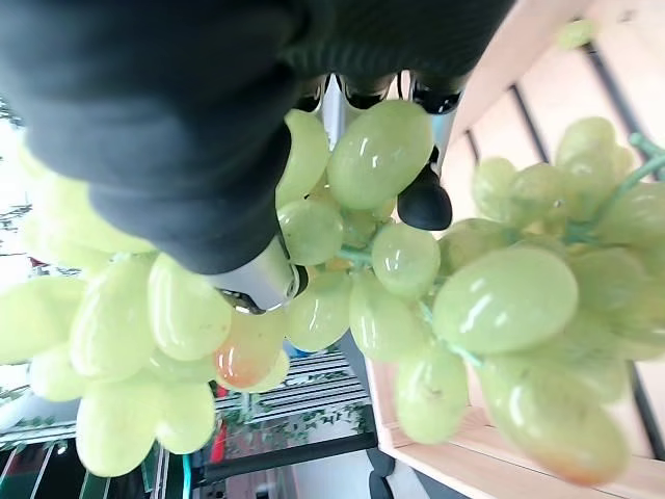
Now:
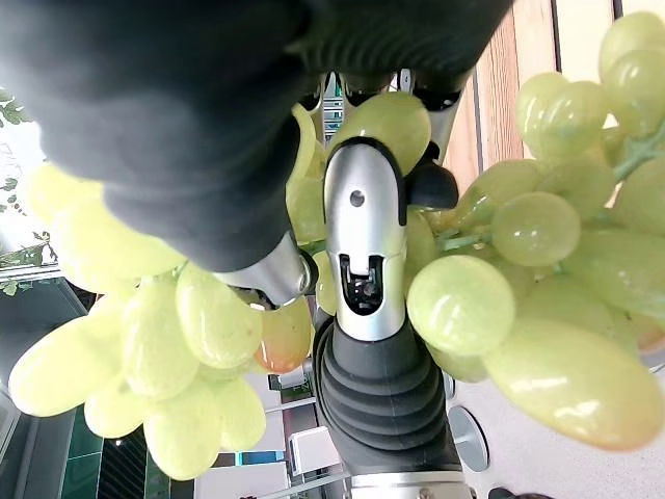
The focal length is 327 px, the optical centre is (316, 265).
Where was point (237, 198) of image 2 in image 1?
on the gripper
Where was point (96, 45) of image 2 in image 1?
on the gripper
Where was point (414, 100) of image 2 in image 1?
moved
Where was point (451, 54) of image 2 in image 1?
on the gripper
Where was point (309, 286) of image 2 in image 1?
on the gripper
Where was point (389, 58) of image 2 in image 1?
on the gripper
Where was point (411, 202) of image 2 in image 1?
on the gripper
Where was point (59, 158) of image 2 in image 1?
on the gripper
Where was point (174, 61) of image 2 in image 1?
on the gripper
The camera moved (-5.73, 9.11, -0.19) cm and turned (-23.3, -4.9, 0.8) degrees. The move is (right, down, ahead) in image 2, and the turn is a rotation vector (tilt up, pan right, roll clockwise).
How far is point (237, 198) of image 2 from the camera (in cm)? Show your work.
Match in image 1: it moves with the camera, so can't triangulate
Depth: about 6.2 cm
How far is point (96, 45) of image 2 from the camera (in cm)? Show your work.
Match in image 1: it moves with the camera, so can't triangulate
Depth: about 3.9 cm
